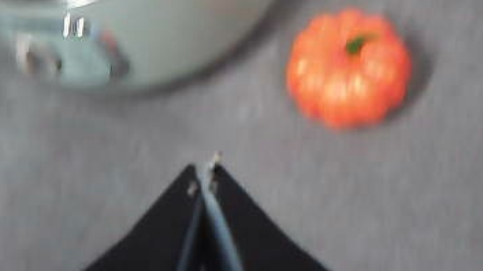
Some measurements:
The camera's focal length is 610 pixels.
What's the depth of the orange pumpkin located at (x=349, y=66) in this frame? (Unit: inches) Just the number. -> 15.8
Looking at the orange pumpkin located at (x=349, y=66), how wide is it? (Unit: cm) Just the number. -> 7.8
